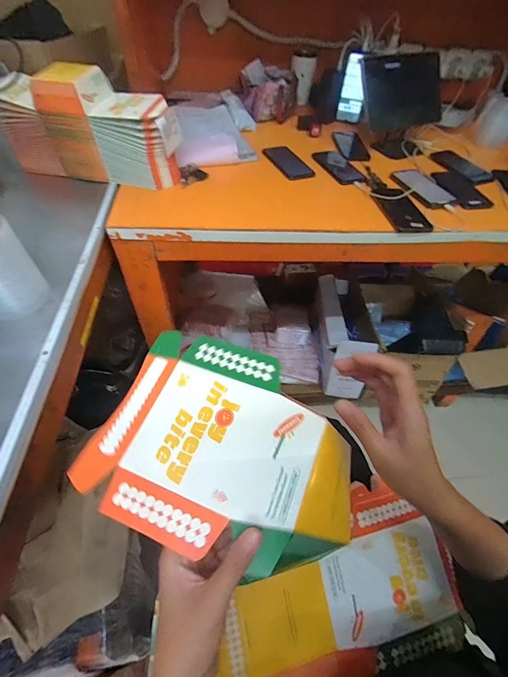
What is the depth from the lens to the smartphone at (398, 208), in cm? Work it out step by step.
Edges: (371, 191), (432, 231)
True span parallel to the image plane: about 16.0 cm
Apparent span = sqrt((432 - 371)^2 + (231 - 191)^2) = 73 px
Focal length: about 320 px
Distance from the camera = focal length * true span / apparent span = 320 * 16.0 / 73 = 70.1 cm
